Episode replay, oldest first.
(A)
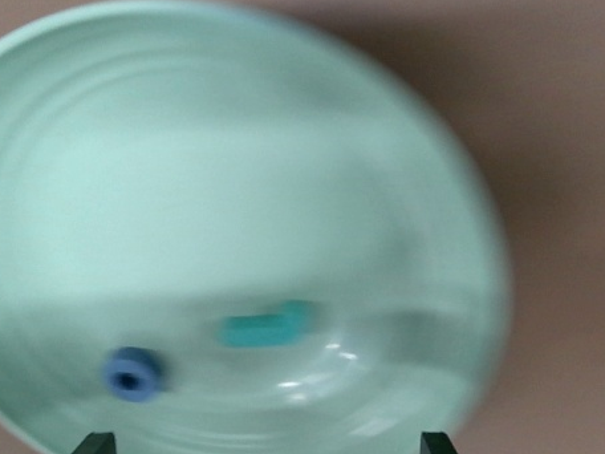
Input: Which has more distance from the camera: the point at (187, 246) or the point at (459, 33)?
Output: The point at (187, 246).
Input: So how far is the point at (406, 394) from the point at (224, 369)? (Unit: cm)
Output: About 7.3 cm.
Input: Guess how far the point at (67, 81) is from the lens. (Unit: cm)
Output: About 15.6 cm.
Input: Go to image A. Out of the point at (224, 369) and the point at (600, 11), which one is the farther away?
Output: The point at (224, 369).
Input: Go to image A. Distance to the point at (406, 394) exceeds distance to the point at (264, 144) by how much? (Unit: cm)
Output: About 2.5 cm.
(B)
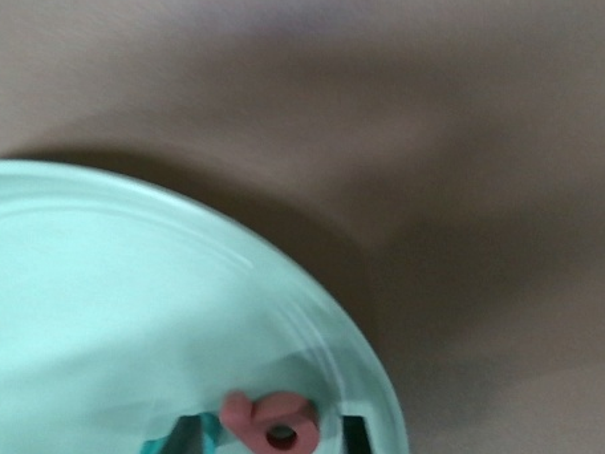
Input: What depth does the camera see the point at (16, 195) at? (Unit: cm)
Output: About 13.5 cm.
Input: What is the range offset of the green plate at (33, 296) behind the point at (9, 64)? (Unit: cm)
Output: About 2.1 cm.
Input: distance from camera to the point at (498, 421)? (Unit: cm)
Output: About 17.5 cm.
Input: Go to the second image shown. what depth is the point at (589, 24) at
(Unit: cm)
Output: About 12.7 cm.
